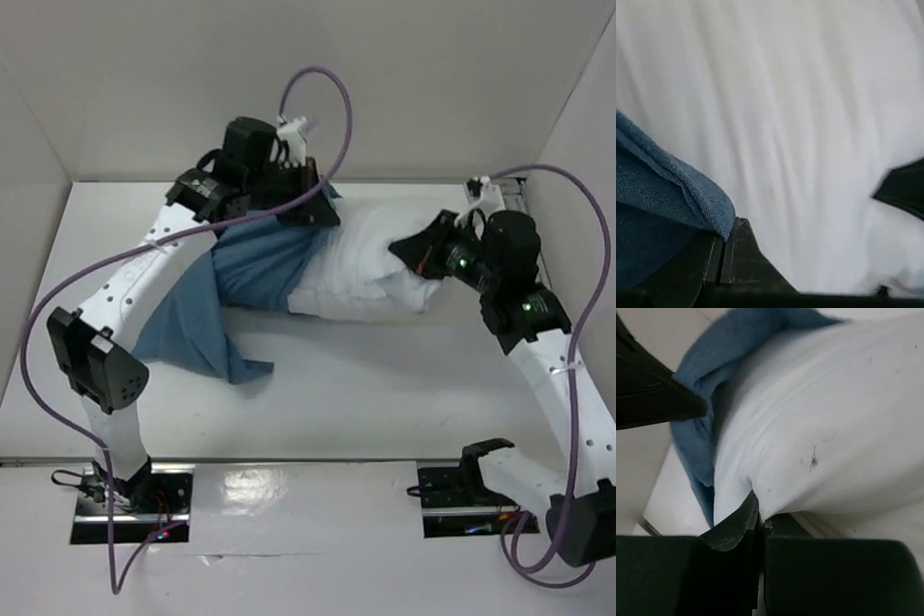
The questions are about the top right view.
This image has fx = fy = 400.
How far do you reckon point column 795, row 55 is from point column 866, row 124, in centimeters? approximately 4.7 centimeters
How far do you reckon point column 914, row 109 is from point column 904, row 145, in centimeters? approximately 1.9 centimeters
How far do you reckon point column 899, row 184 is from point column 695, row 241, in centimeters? approximately 13.3 centimeters
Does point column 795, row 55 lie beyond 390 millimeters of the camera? no
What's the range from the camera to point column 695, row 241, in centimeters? approximately 10.9 centimeters
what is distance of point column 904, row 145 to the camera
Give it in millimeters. approximately 209 millimeters
